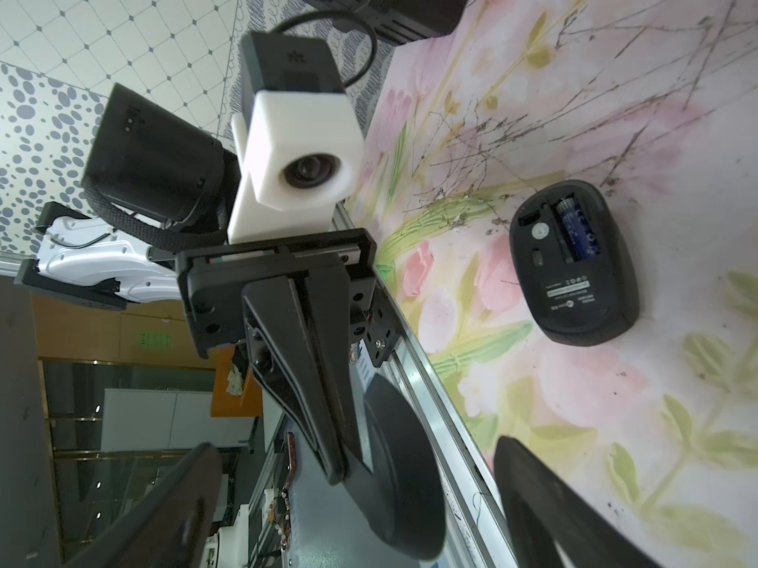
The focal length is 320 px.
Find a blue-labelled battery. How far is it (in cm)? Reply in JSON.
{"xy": [577, 231], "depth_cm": 19.3}
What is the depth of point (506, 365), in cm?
25.6
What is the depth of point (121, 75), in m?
0.502
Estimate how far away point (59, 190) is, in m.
0.563
